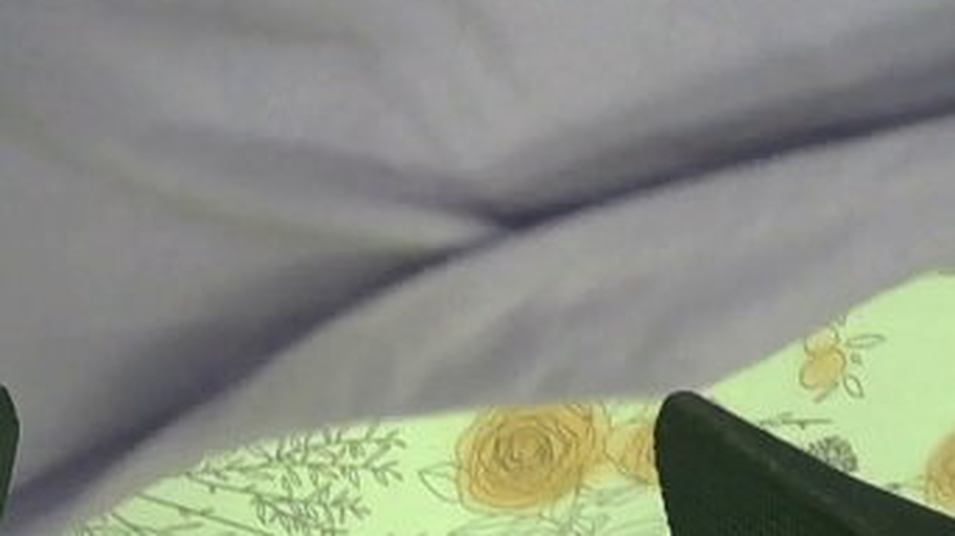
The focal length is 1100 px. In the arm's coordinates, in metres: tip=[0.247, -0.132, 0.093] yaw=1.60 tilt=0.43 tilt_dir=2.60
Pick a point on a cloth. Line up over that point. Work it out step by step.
Cloth: pixel (205, 20)
Where the gripper would land: (233, 175)
Gap right in the image ≈ -0.004 m
Gap up in the image ≈ 0.032 m
Image right, in the arm's axes = (cos(yaw), sin(yaw)) = (cos(1.60), sin(1.60)) = (-0.029, 1.000)
Image up, in the arm's axes = (-sin(yaw), cos(yaw)) = (-1.000, -0.029)
Move = gap right × image right + gap up × image up = -0.004 × (-0.029, 1.000) + 0.032 × (-1.000, -0.029) = (-0.032, -0.005) m
Goal = tip + move = (0.247, -0.132) + (-0.032, -0.005) = (0.215, -0.137) m
Distance to move = √((-0.032)² + (-0.005)²) = 0.032 m
Already lined up (within 0.02 m)? 0.032 ≥ 0.02, so no
